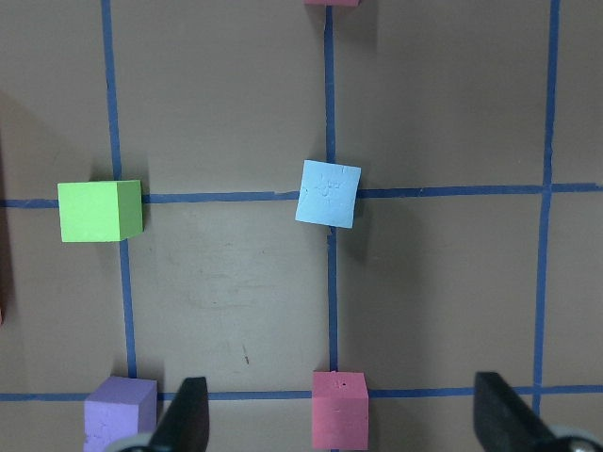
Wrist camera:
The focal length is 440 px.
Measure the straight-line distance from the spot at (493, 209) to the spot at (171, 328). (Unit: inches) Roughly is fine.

16

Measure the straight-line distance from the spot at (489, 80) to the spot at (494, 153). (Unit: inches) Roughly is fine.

3

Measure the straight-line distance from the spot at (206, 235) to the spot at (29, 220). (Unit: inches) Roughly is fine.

8

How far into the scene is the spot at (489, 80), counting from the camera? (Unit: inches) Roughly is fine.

19

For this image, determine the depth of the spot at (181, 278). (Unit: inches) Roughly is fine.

20

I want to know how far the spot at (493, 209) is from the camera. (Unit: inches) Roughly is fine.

19

